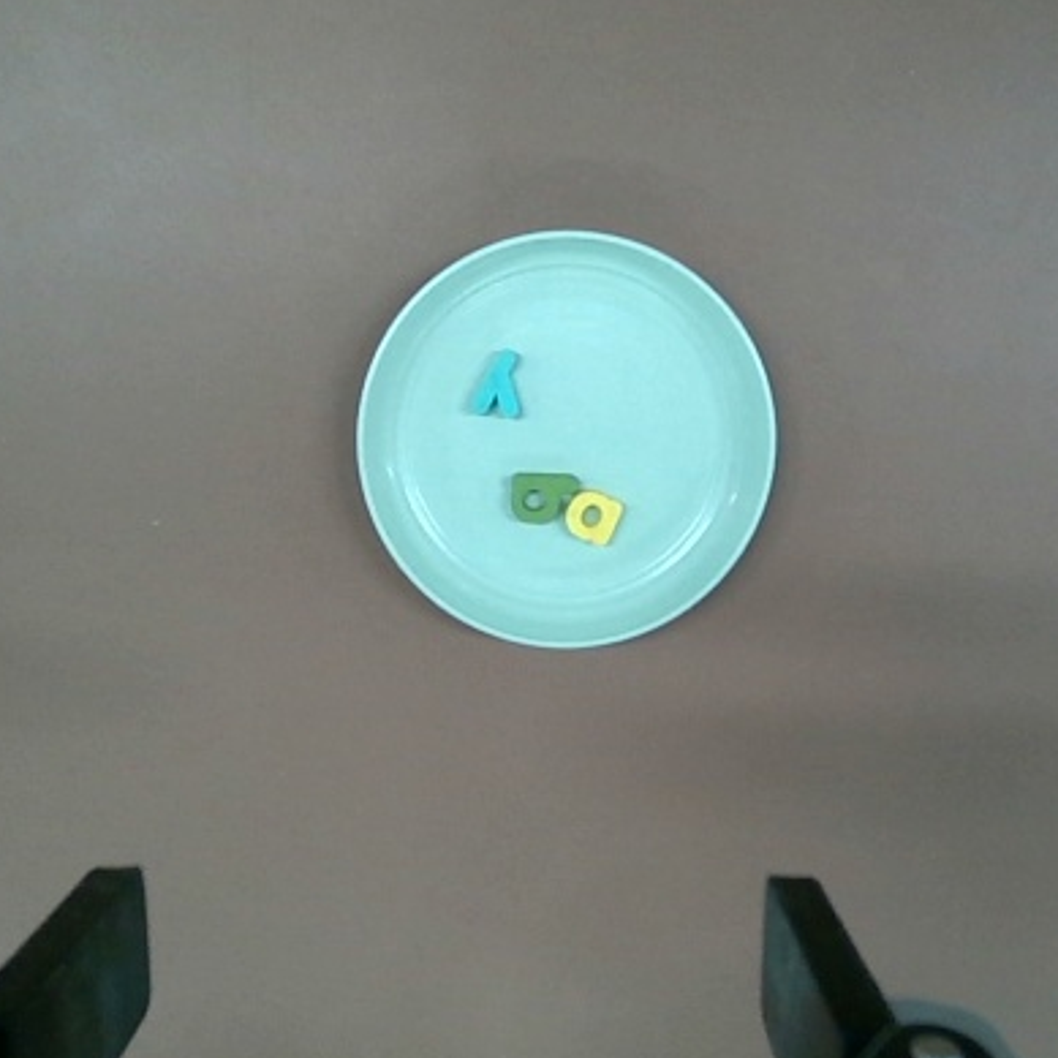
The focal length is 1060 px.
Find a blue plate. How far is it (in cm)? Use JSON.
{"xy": [640, 382], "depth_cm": 51.1}
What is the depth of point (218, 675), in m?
0.55
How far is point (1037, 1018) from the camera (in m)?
0.58
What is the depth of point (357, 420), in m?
0.50
